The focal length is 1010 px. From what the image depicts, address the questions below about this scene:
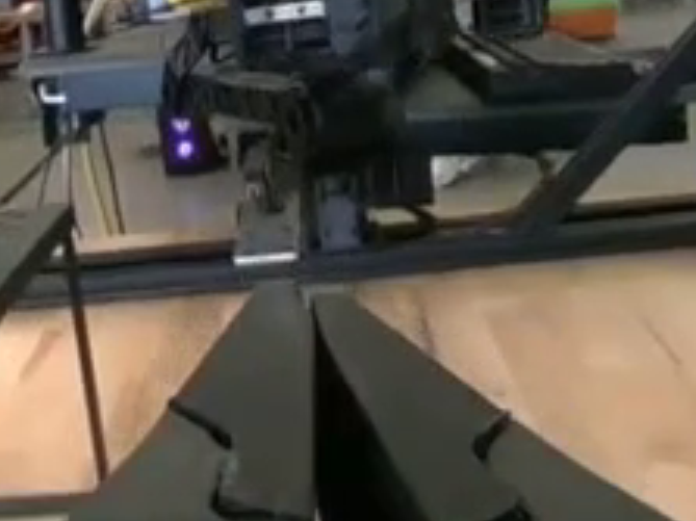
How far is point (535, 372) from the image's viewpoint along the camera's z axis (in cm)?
70.9

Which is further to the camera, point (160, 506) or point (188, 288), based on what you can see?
point (188, 288)

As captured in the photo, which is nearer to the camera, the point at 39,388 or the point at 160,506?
the point at 160,506

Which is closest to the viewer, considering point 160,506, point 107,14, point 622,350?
point 160,506

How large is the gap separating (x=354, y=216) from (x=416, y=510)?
84.7 centimetres

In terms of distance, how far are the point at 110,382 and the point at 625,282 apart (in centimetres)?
41.8

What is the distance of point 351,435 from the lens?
0.08 metres

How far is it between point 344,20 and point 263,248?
263 millimetres

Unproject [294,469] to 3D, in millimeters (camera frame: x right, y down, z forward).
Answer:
(-4, 14, 69)

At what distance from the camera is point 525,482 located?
6.9 centimetres

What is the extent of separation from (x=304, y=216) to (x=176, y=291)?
13.5 cm

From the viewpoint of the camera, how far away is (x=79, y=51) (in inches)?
57.16

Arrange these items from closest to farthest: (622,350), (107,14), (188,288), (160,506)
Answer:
(160,506), (622,350), (188,288), (107,14)

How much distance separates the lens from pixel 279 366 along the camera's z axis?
0.280 feet

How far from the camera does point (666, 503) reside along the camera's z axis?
21.89 inches

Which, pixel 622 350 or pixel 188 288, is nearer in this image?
pixel 622 350

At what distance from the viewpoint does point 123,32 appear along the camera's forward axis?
1584 millimetres

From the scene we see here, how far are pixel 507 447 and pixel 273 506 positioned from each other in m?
0.02

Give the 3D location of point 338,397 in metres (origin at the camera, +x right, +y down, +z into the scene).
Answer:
(-0.001, 0.011, 0.087)

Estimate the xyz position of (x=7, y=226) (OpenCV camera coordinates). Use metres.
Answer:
(-0.155, -0.015, 0.446)

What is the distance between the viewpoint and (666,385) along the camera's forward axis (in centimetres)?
68.0

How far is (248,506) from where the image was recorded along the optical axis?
6.3 centimetres

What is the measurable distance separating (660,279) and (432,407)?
0.81 meters
